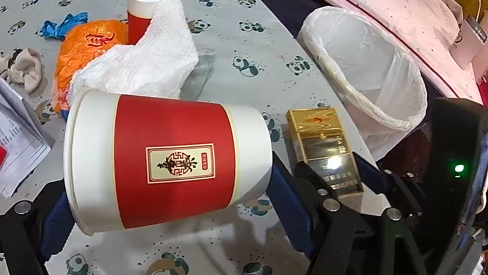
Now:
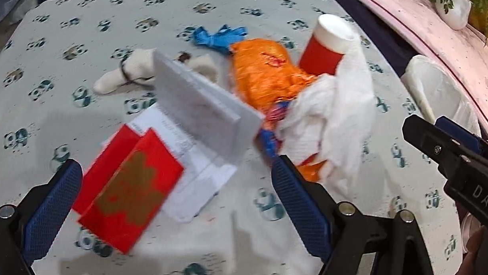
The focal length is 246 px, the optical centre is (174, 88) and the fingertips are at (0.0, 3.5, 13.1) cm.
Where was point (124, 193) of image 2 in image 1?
out of view
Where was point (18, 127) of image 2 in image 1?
out of view
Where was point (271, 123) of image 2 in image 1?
[66, 103]
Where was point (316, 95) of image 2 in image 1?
[92, 69]
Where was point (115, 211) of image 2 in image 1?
out of view
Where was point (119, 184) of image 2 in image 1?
out of view
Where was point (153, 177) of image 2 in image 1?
out of view
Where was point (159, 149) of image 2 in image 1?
out of view
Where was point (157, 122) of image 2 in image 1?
out of view
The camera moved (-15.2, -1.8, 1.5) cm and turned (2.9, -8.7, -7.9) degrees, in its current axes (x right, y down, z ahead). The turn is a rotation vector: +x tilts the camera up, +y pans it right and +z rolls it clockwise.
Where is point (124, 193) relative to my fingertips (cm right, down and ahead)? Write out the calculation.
In image 1: out of view, so can't triangulate
Depth by eye: about 16.2 cm
Right of the camera: about -3.6 cm
Down from the camera: about 7.5 cm
From the fingertips = (right, down, depth) - fingertips = (-3.6, 7.5, 16.2) - (0.0, 3.5, 13.1) = (-3.6, 4.0, 3.1) cm
Is that point where the fingertips would close? no
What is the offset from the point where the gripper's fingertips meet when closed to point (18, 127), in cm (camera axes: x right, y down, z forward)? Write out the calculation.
In image 1: out of view, so can't triangulate
Depth by eye: about 24.3 cm
Right of the camera: about -18.4 cm
Down from the camera: about 4.6 cm
From the fingertips = (right, down, depth) - fingertips = (-18.4, 4.6, 24.3) - (0.0, 3.5, 13.1) = (-18.4, 1.1, 11.2) cm
Is that point where the fingertips would close? no
